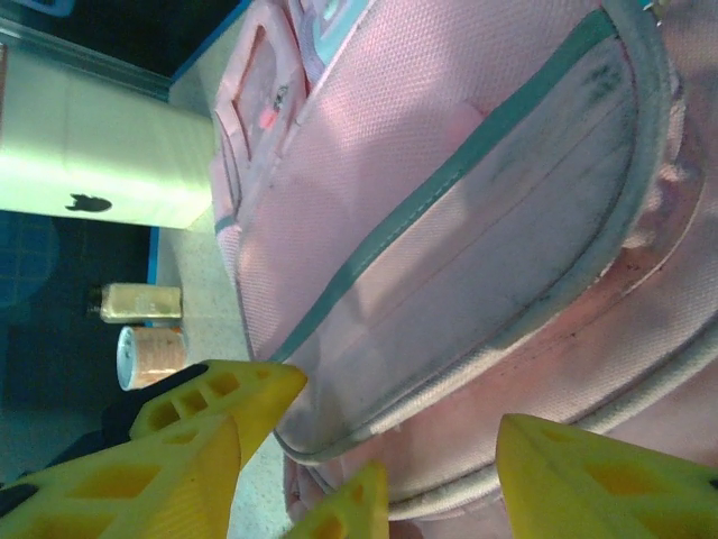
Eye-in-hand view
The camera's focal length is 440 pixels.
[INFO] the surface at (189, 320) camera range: 54.6 centimetres
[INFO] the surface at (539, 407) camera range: 12.1 centimetres
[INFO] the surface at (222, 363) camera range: 17.3 centimetres
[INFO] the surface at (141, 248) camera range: 72.0 centimetres
